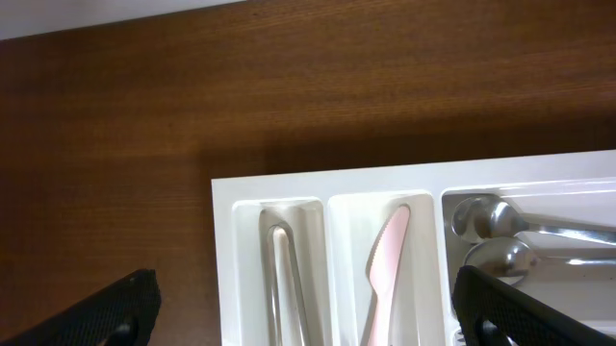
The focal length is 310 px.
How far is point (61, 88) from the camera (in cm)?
35.1
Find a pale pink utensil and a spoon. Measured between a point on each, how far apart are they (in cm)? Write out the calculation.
Pale pink utensil: at (386, 259), depth ≈ 27.7 cm
Spoon: at (486, 219), depth ≈ 25.5 cm
Offset across the image ≈ 8.6 cm
Depth offset = 27.7 − 25.5 = 2.2 cm
Distance = √(offset across the image² + depth offset²) = √(8.6² + 2.2²) = 8.9 cm
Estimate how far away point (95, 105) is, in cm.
34.2
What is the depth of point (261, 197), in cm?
25.2
